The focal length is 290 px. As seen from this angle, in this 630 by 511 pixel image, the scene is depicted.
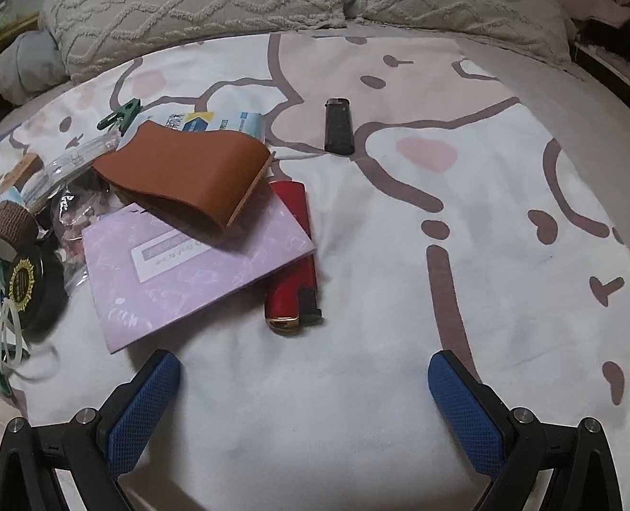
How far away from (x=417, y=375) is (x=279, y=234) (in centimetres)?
8.0

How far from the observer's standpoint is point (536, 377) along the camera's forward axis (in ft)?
0.304

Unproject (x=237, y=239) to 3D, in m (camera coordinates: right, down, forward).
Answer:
(-0.032, -0.007, 0.121)

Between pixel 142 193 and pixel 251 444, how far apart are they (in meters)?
0.115

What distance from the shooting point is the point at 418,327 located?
0.114 m

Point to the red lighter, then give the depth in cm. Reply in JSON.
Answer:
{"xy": [288, 295], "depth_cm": 11.5}

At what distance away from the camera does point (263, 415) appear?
0.093m

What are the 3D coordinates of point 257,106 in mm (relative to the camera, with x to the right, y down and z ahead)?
(-47, -126, 224)

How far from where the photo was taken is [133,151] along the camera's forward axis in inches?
5.18

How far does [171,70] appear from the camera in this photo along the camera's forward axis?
0.805 feet

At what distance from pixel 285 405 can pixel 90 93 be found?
1.313 feet

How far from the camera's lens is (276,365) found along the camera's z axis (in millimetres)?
105

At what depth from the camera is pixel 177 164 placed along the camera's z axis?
0.121 meters

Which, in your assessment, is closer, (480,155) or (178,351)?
(178,351)

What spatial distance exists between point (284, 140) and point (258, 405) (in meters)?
0.169

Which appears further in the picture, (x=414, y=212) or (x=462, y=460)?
(x=414, y=212)

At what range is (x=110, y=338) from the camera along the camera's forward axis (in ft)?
0.297

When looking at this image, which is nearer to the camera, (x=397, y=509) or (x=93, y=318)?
(x=397, y=509)
